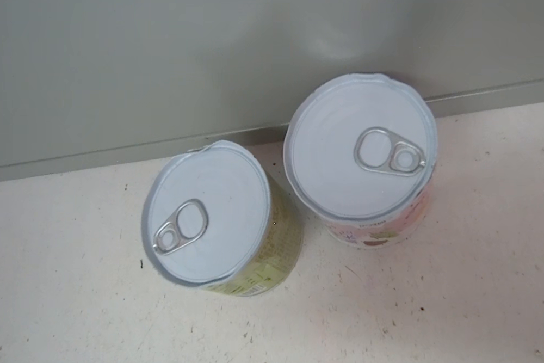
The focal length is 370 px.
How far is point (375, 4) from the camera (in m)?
0.154
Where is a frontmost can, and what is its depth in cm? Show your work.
Pixel: (222, 229)
Endpoints: (162, 275), (273, 180)
Size in pixels = √((273 - 162)² + (275 - 180)²) = 146 px
Physical size ≈ 7.3 cm
Depth = focal length · physical size / size in pixels = 370 · 7.3 / 146 = 18.5 cm
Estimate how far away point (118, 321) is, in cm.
25.5
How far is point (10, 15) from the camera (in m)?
0.158
